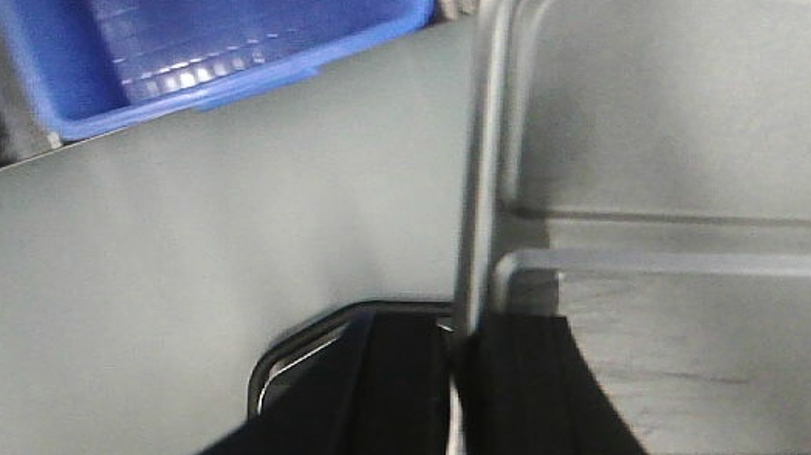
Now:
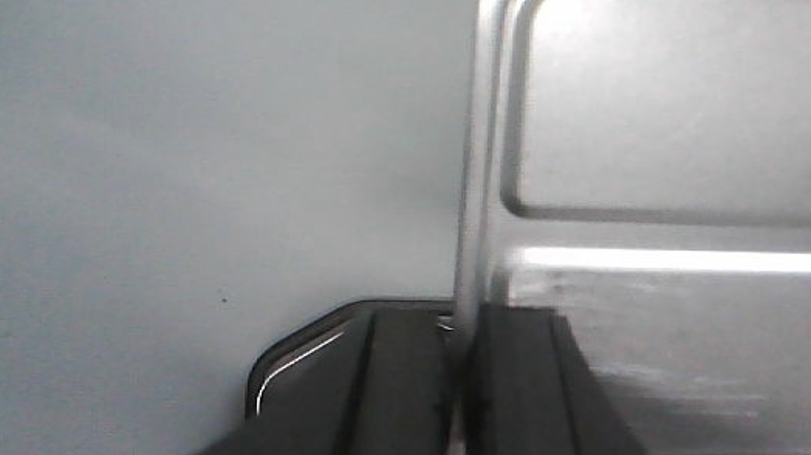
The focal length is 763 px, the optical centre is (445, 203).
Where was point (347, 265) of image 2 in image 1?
[345, 266]
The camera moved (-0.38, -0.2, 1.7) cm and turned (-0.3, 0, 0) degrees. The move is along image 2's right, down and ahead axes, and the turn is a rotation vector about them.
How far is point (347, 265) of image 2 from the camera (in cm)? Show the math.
Match in image 1: (345, 266)
Lens distortion: small
Corrected for the turn = (345, 266) rotated by (0.3, 0, 0) degrees = (345, 262)
Parallax in y = 262 - 265 = -3 px, too small to triangulate
Depth ≈ 96.7 cm
